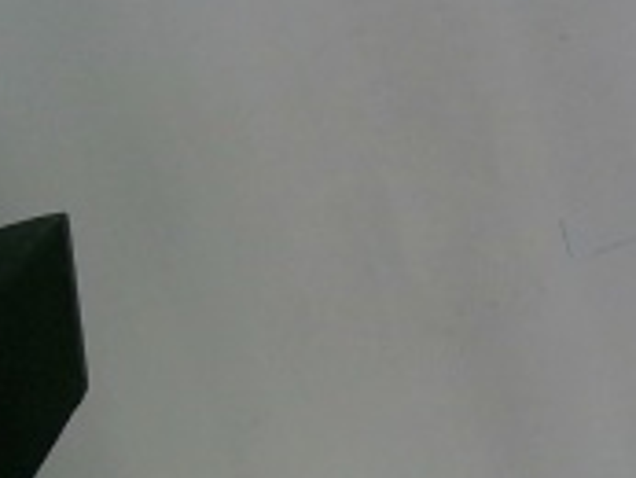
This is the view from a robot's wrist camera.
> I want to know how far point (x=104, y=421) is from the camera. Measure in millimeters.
348 millimeters
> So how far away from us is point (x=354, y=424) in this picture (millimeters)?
349 millimeters
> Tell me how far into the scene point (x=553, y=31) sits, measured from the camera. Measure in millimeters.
318 millimeters
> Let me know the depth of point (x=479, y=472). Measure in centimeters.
35.4 centimeters
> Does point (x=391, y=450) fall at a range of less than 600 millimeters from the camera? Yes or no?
yes
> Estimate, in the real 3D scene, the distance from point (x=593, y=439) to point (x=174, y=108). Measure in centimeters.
23.0 centimeters
